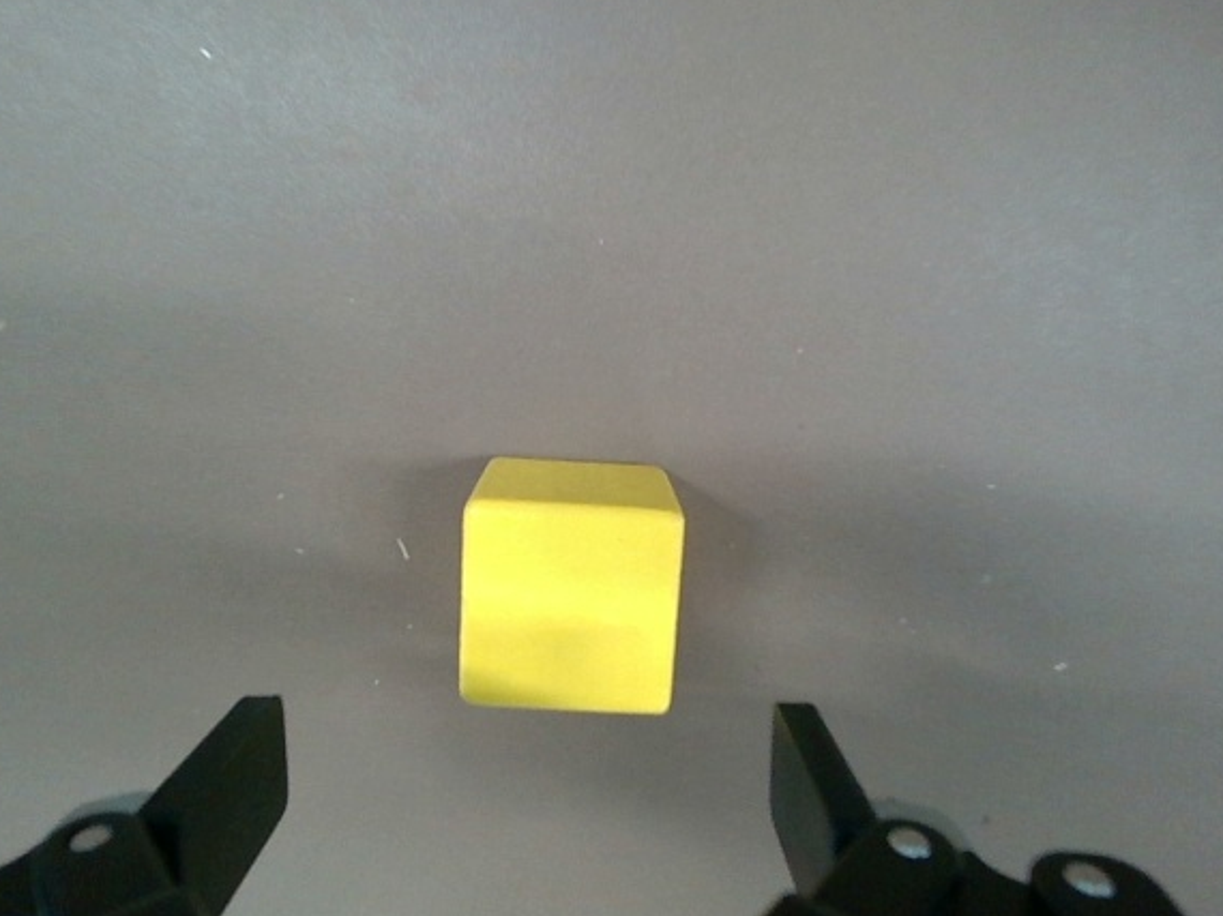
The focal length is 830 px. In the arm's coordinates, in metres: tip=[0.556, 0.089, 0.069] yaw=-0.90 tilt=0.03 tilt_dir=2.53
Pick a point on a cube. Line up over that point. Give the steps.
Cube: pixel (567, 584)
Spot straight below the gripper: (546, 670)
Offset right in the picture: about 0.006 m
Offset up in the picture: about 0.021 m
Picture right, in the arm's axes = (cos(yaw), sin(yaw)) = (cos(-0.90), sin(-0.90)) = (0.622, -0.783)
Picture up, in the arm's axes = (-sin(yaw), cos(yaw)) = (0.783, 0.622)
Move = offset right * picture right + offset up * picture up = 0.006 * (0.622, -0.783) + 0.021 * (0.783, 0.622) = (0.020, 0.008) m
Goal = tip + move = (0.556, 0.089) + (0.020, 0.008) = (0.576, 0.097) m
Length of the move = sqrt(0.020^2 + 0.008^2) = 0.022 m
Lined up before moving (within 0.02 m)? 0.022 >= 0.02, so no
